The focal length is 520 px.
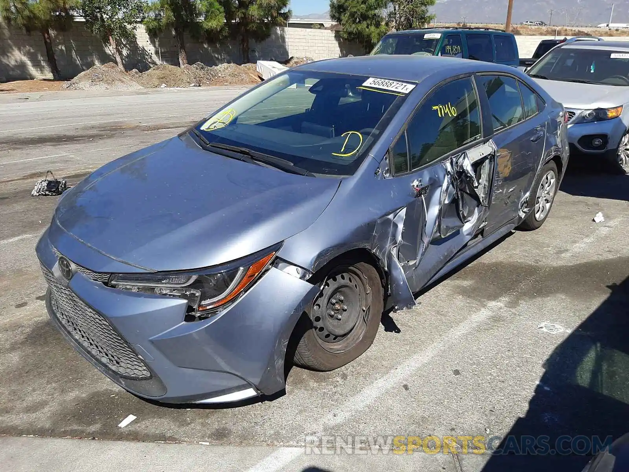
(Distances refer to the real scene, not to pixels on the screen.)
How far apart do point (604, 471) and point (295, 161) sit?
226 centimetres

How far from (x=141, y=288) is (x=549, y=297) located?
10.7ft

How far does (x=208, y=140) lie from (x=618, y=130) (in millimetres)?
6112

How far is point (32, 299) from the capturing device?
3984 millimetres

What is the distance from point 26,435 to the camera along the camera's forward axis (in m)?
2.70

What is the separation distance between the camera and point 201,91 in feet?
79.5

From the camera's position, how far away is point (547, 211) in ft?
18.3

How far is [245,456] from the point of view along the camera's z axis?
259cm

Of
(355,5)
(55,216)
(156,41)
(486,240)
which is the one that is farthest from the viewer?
(355,5)

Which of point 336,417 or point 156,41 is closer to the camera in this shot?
point 336,417

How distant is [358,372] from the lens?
3.26 m

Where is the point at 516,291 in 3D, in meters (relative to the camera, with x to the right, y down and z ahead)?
(1.68, 0.46, 4.34)

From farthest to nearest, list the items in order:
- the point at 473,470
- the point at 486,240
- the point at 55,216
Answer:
the point at 486,240 → the point at 55,216 → the point at 473,470

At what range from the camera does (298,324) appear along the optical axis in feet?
9.27

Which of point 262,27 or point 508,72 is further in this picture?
point 262,27

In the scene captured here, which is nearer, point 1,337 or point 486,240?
point 1,337

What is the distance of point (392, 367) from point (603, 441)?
1.20 m

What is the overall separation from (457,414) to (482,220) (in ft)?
5.71

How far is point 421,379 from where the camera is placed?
126 inches

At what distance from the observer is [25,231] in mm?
5348

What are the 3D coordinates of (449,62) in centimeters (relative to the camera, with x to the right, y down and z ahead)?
(105, -135, 407)

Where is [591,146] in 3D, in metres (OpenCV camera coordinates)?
(3.87, -1.25, 7.29)

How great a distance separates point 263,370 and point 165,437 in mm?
649
